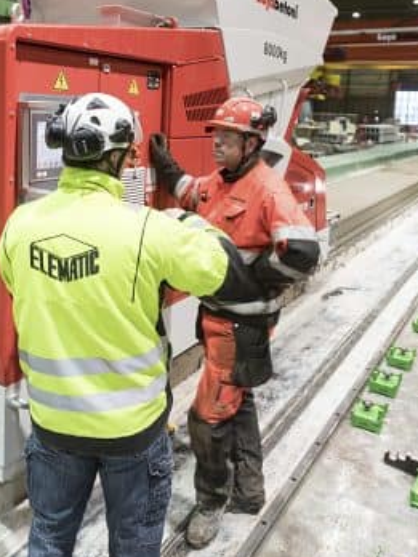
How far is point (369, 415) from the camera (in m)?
2.896
